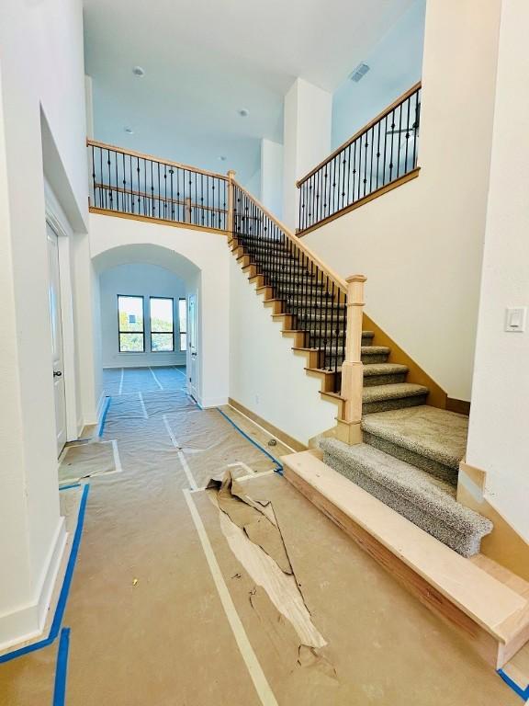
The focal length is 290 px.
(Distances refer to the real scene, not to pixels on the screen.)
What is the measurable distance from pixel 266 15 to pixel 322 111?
1.68m

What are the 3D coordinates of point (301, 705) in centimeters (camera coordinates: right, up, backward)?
(13, -125, -103)

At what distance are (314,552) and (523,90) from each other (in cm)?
256

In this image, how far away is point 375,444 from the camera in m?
2.32

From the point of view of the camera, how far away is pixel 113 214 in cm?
400

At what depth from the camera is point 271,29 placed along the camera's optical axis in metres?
4.27

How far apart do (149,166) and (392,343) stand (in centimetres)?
816

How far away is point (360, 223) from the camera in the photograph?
3727 millimetres

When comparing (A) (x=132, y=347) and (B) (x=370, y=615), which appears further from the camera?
(A) (x=132, y=347)

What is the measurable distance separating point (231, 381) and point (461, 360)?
324cm

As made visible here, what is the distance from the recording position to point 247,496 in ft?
7.44

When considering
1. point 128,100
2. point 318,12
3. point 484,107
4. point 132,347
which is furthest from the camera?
point 132,347

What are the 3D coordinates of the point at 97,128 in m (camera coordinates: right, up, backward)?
(-3.72, 5.02, -6.47)

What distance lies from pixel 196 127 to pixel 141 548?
7.70 meters

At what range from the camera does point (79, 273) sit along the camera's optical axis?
3.67m

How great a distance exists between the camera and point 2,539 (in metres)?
1.17

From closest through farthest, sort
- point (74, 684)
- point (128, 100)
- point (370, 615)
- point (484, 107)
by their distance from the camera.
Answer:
point (74, 684) → point (370, 615) → point (484, 107) → point (128, 100)

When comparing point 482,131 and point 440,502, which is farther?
point 482,131

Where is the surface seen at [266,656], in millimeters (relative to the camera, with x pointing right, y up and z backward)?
(9, -1233, -1177)

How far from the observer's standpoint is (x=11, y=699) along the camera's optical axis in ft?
3.38

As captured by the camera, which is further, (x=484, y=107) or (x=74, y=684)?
(x=484, y=107)

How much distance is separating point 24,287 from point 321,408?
2279 mm

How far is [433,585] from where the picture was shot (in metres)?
1.32
